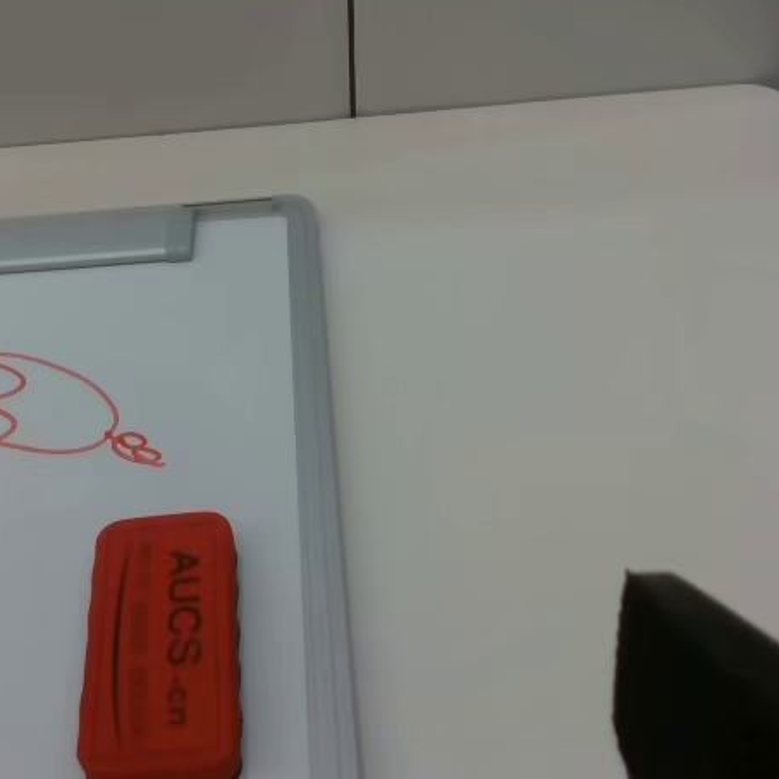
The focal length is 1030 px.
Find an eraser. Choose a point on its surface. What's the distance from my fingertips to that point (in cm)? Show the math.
Where the fingertips would meet: at (281, 639), depth ≈ 12.0 cm
Eraser: at (162, 666), depth ≈ 37.7 cm
Forward = object depth - fingertip depth = 37.7 - 12.0 = 25.7 cm
Right of the fingertips ≈ -3.3 cm
Down from the fingertips ≈ 7.6 cm
Distance = √(forward² + right² + down²) = √(25.7² + (-3.3)² + 7.6²) = 27.0 cm
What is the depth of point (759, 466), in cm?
43.5
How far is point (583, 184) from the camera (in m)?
0.58
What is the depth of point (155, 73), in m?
0.65
